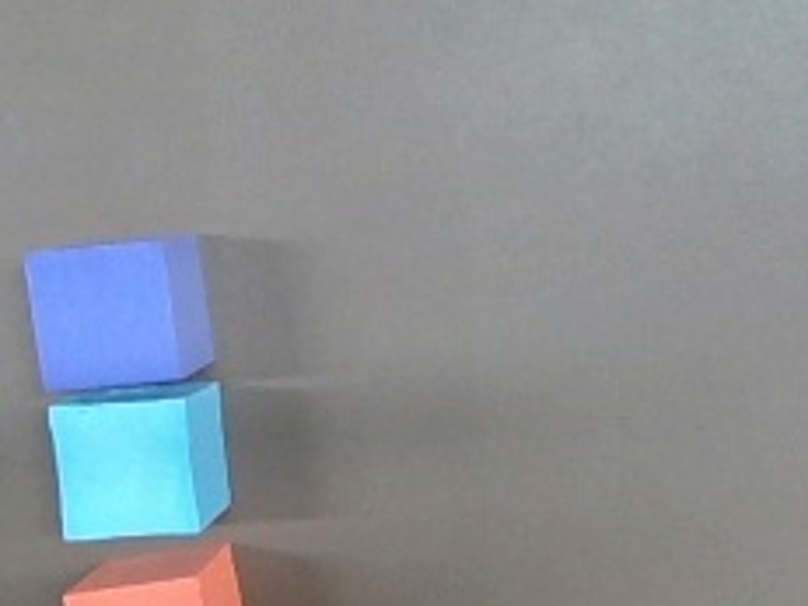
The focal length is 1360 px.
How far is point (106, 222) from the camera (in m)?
0.624
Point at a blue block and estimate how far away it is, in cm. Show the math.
Location: (124, 317)
Opposite edges: (34, 323), (208, 304)
Size in pixels = √((208 - 34)² + (323 - 304)²) = 175 px
True size ≈ 7.6 cm
Depth = focal length · true size / size in pixels = 1360 · 7.6 / 175 = 59.1 cm
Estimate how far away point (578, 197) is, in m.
0.613
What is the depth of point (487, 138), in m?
0.609
